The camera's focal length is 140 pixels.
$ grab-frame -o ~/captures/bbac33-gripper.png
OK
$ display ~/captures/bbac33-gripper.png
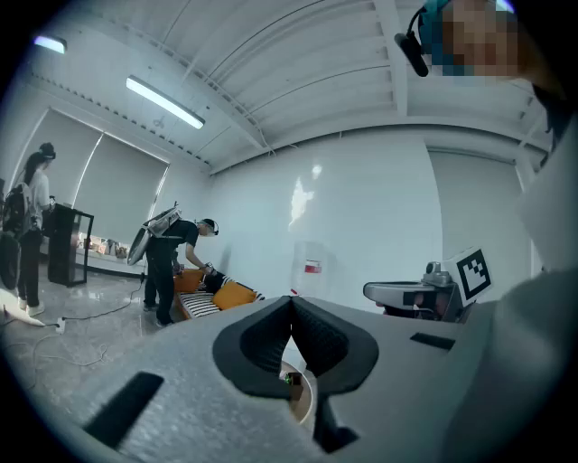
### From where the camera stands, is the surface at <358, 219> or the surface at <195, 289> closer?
the surface at <358, 219>

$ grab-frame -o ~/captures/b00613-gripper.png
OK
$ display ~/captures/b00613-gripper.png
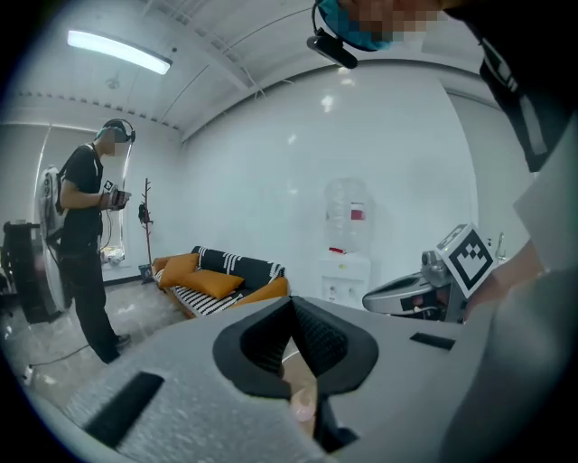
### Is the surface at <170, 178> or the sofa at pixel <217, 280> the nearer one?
the sofa at pixel <217, 280>

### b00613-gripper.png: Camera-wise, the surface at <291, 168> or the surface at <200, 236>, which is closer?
the surface at <291, 168>

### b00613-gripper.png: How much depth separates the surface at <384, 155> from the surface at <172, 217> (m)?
1.29 m

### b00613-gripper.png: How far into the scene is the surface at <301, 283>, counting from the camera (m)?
1.19 m

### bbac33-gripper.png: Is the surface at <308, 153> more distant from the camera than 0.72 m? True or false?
true

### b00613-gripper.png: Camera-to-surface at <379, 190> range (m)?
0.89 m

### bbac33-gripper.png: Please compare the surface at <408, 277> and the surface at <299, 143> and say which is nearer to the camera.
the surface at <408, 277>

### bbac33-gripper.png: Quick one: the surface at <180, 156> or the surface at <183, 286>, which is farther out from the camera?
the surface at <180, 156>

